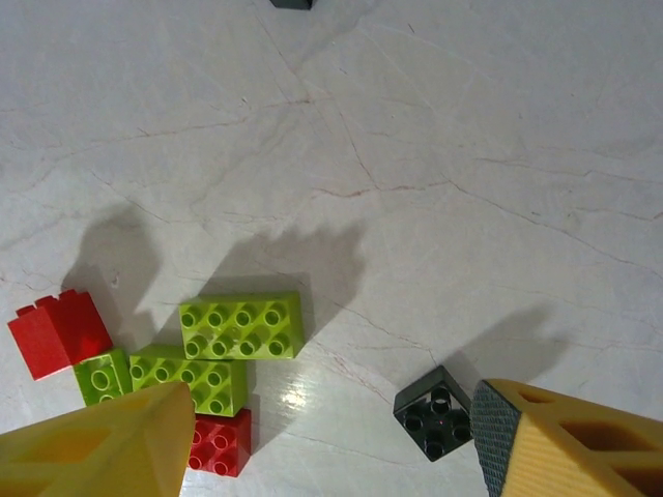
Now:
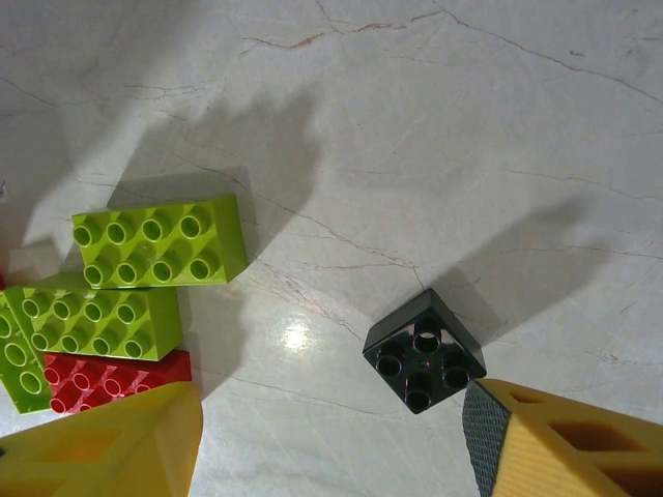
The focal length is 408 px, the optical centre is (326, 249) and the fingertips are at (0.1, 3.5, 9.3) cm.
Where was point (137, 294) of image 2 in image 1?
[222, 364]
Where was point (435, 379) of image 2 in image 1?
[447, 434]
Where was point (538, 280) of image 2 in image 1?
[518, 361]
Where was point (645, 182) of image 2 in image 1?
[587, 297]
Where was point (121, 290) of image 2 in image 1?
[210, 360]
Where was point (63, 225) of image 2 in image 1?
[161, 307]
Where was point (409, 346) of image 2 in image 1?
[427, 409]
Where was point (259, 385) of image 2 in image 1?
[306, 439]
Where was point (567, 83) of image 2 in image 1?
[531, 231]
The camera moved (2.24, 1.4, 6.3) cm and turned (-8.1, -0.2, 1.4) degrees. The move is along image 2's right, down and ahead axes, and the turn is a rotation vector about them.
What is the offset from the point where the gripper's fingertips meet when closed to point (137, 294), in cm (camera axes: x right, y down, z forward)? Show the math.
Same point in image 1: (222, 364)
Lens distortion: small
With the camera's turn undone = (222, 364) rotated by (8.1, 0.2, -1.4) degrees = (229, 306)
Disparity in x = 229 - 137 = 92 px
Pixels from centre = 229 - 326 = -97 px
Depth = (focal length · move right - pixels from centre · move ahead) / disparity = (408 · 2.24 - (-97) · 6.3) / 92 = (913.92 - (-611.1)) / 92 = 1525.02 / 92 = 16.6 cm
Right of the camera = (x - centre x) · depth / focal length = (137 - 326) · 16.6 / 408 = -7.7 cm
Down from the camera = (y - centre y) · depth / focal length = (294 - 249) · 16.6 / 408 = 1.8 cm
Offset = (right, down, depth) - fingertips = (-7.7, 1.8, 16.6) - (0.1, 3.5, 9.3) = (-7.8, -1.7, 7.3) cm
Is that point where the fingertips would close? no
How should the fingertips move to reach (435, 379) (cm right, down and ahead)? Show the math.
Same point in image 1: (447, 434)
Lens distortion: small, but the parallax is too slight for a reliable depth
Depth by eye ≈ 14.3 cm
Right of the camera = (x - centre x) · depth / focal length = (435 - 326) · 14.3 / 408 = 3.8 cm
Down from the camera = (y - centre y) · depth / focal length = (379 - 249) · 14.3 / 408 = 4.6 cm
Offset = (right, down, depth) - fingertips = (3.8, 4.6, 14.3) - (0.1, 3.5, 9.3) = (3.7, 1.1, 5.0) cm
Is that point where the fingertips would close? no
